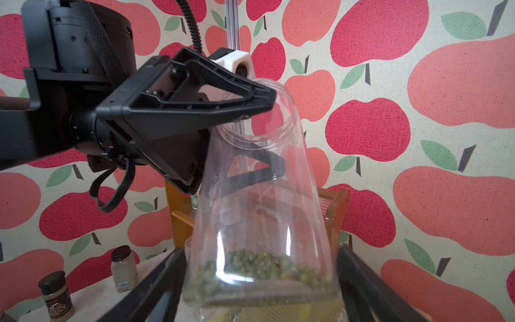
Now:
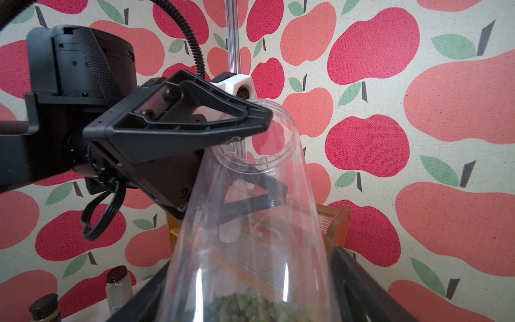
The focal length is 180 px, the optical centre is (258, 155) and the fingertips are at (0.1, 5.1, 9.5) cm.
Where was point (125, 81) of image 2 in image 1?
[126, 58]
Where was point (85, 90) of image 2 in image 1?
[85, 66]
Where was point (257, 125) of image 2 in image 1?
[263, 105]
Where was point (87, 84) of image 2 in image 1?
[87, 61]
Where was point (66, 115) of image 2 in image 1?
[66, 92]
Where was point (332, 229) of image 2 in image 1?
[331, 211]
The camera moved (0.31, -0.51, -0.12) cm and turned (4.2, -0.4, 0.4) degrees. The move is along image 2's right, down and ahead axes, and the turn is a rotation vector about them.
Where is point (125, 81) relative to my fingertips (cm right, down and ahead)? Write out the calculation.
Same point in image 1: (126, 58)
Lens distortion: small
With the camera's turn undone = (126, 58) rotated by (-4.2, 0.4, -0.4) degrees = (132, 76)
Shift in x = 132 - 125 = 7 px, too small to triangulate
Depth by eye ~ 14.1 cm
Right of the camera ~ -10.4 cm
Down from the camera ~ -5.4 cm
Offset = (right, down, depth) - fingertips = (-10.4, -5.4, 14.1) - (0.1, 5.1, 9.5) = (-10.5, -10.5, 4.6) cm
Is that point where the fingertips would close? no
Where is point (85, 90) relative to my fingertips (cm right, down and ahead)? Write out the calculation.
Same point in image 1: (85, 66)
Lens distortion: small
With the camera's turn undone = (85, 66) rotated by (-4.2, 0.4, -0.4) degrees = (92, 84)
Shift in x = 92 - 85 = 7 px, too small to triangulate
Depth by eye ~ 13.5 cm
Right of the camera ~ -13.0 cm
Down from the camera ~ -4.6 cm
Offset = (right, down, depth) - fingertips = (-13.0, -4.6, 13.5) - (0.1, 5.1, 9.5) = (-13.1, -9.7, 4.0) cm
Is that point where the fingertips would close? no
